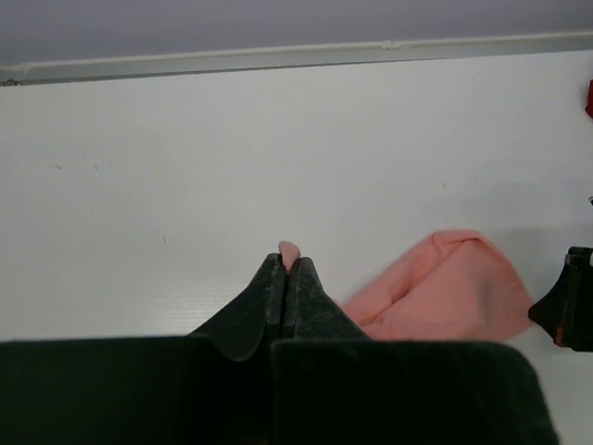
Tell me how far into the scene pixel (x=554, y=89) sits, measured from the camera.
Close to 57.2 cm.
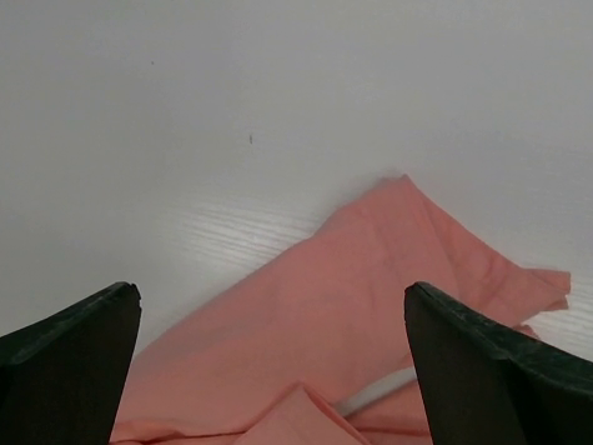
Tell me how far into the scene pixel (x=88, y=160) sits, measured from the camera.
Close to 39.5 cm.
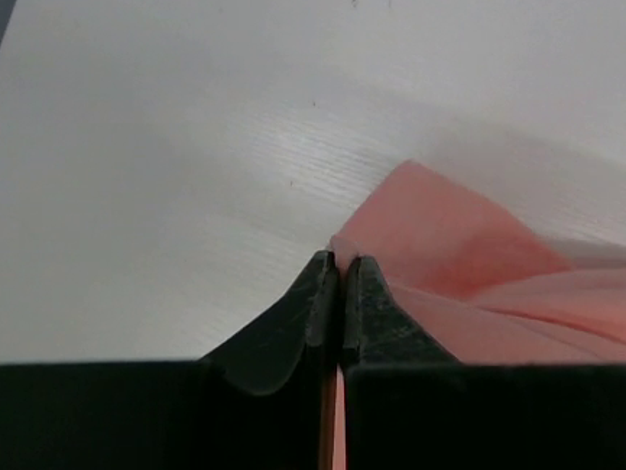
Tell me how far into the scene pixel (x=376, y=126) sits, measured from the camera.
Close to 29.9 cm.
